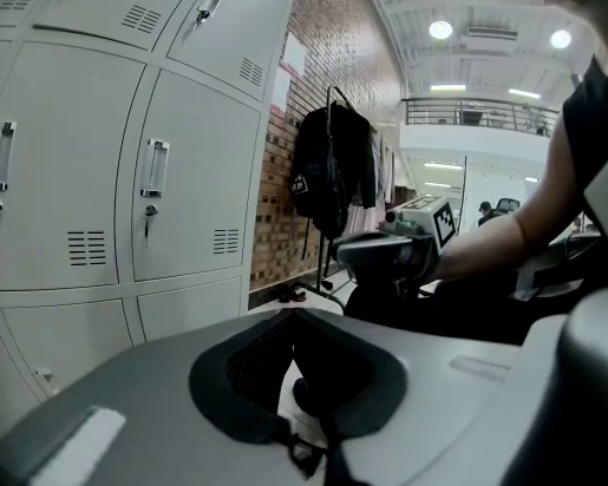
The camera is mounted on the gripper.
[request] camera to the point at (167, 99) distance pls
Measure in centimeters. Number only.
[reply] 23.4
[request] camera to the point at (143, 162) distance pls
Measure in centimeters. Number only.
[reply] 24.3
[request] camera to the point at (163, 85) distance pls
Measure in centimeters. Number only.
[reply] 21.6
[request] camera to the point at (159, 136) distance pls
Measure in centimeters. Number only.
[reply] 24.9
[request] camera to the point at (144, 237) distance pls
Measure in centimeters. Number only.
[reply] 27.7
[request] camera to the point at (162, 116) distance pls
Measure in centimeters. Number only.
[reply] 24.0
